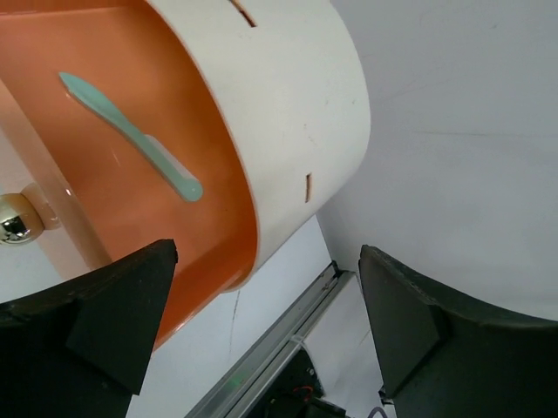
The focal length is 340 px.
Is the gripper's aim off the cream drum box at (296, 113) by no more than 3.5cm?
Yes
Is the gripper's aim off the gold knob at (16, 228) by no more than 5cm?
No
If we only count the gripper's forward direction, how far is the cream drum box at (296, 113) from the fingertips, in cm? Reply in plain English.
Moving straight along its axis, the tool tip reaches the level of the cream drum box at (296, 113) after 10.1cm.
